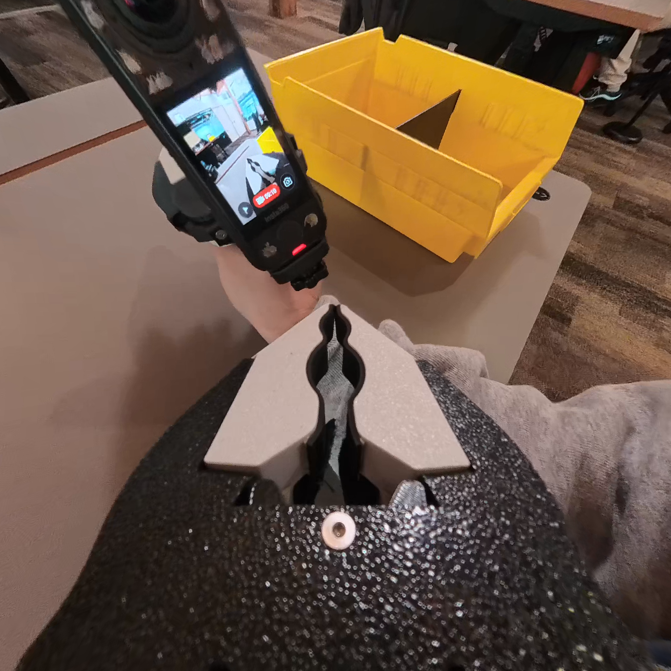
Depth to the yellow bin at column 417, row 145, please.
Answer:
around 246 millimetres
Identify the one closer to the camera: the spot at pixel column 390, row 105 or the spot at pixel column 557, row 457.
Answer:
the spot at pixel column 557, row 457
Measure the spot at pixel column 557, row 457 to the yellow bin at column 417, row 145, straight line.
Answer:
around 259 millimetres
